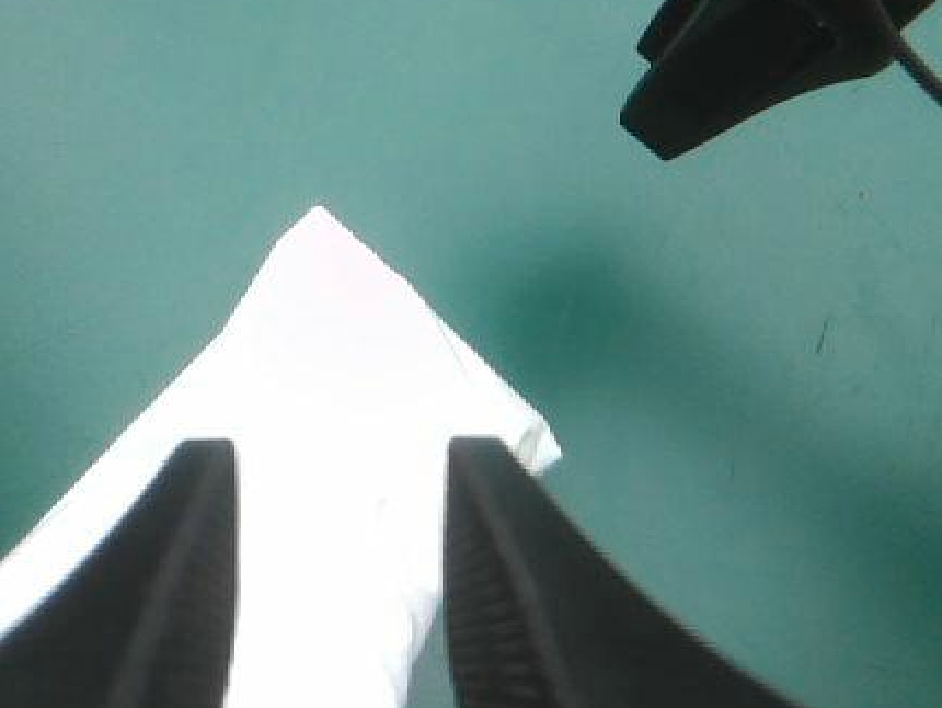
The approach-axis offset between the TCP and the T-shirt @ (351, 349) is 12 inches.
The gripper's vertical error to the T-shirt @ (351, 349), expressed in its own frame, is 5 inches down.
